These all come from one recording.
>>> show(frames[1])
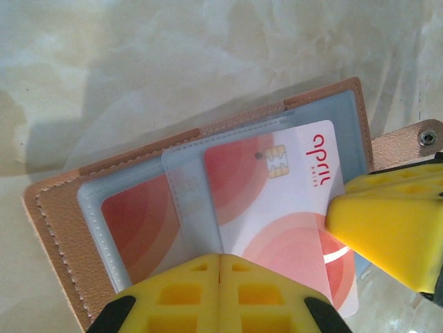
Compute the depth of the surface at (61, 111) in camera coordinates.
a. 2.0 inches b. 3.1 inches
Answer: b. 3.1 inches
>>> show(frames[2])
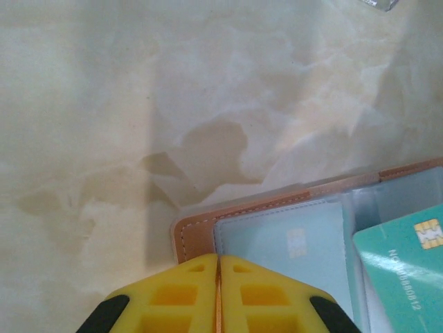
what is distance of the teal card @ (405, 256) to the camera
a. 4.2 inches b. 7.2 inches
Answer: a. 4.2 inches
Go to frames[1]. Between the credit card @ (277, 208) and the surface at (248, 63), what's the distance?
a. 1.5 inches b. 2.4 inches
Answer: b. 2.4 inches
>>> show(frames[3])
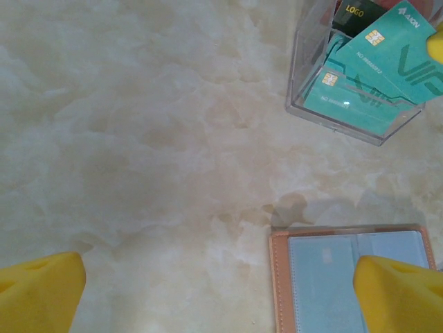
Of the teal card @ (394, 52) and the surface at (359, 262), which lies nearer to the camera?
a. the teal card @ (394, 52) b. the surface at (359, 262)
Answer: b. the surface at (359, 262)
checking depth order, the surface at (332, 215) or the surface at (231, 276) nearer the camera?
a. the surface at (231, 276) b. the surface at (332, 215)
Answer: a. the surface at (231, 276)
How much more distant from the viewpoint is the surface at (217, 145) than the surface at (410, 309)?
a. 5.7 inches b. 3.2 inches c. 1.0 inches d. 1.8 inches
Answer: a. 5.7 inches
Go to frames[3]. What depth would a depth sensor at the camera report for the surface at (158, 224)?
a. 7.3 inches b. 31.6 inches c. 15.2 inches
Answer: a. 7.3 inches
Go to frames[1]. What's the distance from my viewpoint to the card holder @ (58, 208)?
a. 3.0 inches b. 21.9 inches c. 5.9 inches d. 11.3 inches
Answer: a. 3.0 inches
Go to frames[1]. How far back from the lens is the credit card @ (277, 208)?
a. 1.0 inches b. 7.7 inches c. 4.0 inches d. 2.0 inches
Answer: c. 4.0 inches
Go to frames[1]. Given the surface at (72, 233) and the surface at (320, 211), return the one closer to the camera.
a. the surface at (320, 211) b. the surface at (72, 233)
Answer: b. the surface at (72, 233)
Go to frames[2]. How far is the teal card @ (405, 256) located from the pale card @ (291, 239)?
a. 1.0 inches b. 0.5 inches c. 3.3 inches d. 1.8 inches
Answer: d. 1.8 inches
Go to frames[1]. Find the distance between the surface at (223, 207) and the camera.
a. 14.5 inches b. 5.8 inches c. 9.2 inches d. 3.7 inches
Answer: d. 3.7 inches
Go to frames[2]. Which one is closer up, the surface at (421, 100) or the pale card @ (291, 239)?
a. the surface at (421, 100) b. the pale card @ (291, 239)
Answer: b. the pale card @ (291, 239)
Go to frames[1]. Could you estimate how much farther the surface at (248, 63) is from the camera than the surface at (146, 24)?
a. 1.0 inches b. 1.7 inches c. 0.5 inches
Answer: a. 1.0 inches
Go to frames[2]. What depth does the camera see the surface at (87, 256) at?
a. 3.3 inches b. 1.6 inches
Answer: a. 3.3 inches
